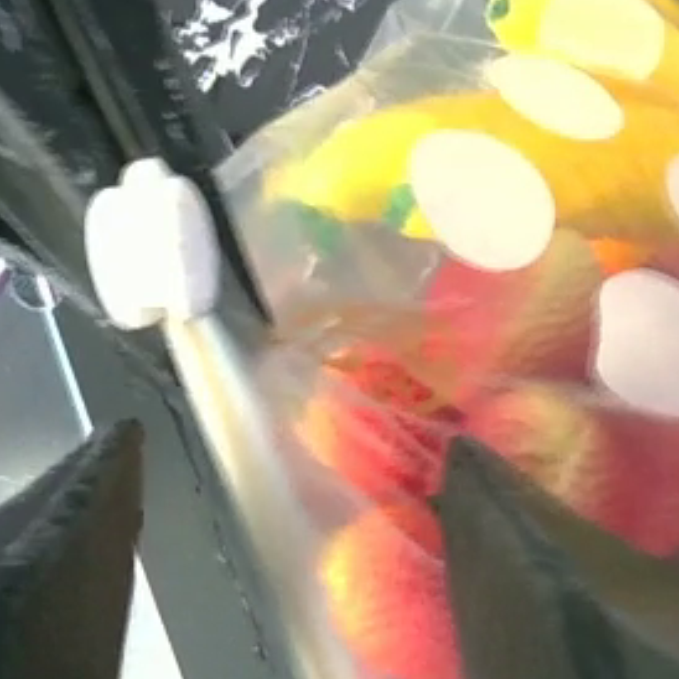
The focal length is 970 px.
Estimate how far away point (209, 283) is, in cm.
12.3
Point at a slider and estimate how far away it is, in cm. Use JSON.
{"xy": [154, 244], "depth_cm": 11.7}
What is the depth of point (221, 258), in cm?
12.5
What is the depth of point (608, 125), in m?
0.19
